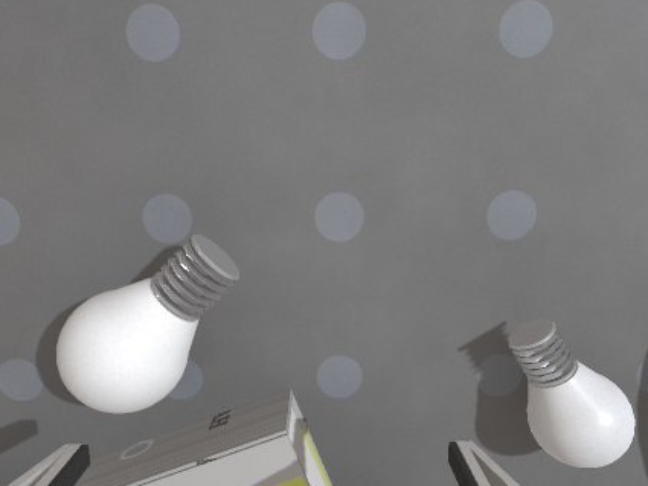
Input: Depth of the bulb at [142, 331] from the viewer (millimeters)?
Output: About 121 mm.
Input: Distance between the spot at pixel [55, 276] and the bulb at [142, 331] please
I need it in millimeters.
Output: roughly 46 mm
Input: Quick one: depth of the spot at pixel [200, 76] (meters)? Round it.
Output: About 0.14 m.
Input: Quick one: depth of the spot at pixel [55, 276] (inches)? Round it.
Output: The camera is 6 in from the spot at pixel [55, 276].
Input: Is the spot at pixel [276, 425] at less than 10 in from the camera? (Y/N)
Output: Y
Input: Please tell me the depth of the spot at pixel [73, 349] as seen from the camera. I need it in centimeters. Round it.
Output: Its depth is about 12 cm.
